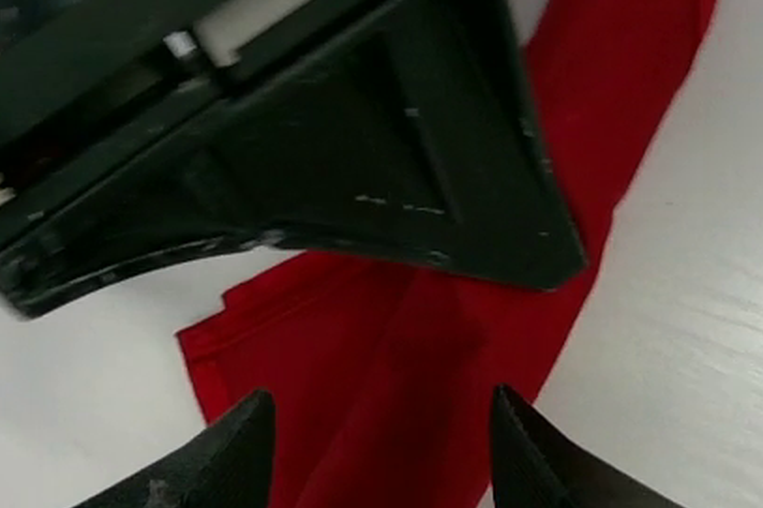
Q: Hey, is the cloth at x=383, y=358 within 7.9 centimetres of your fingertips right now? Yes or no?
A: yes
